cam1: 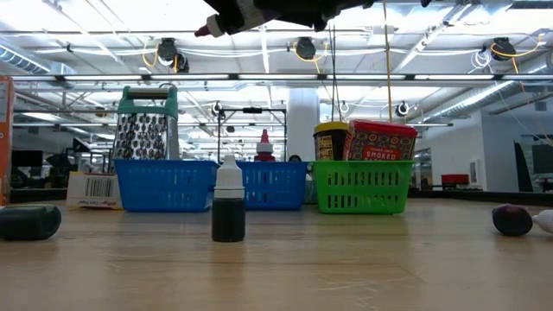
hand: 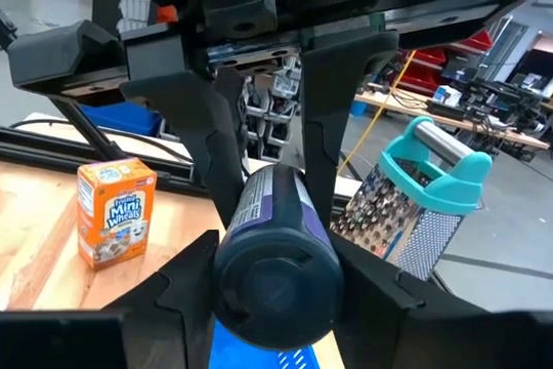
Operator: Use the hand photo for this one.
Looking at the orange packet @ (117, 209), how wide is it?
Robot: 3.2 inches.
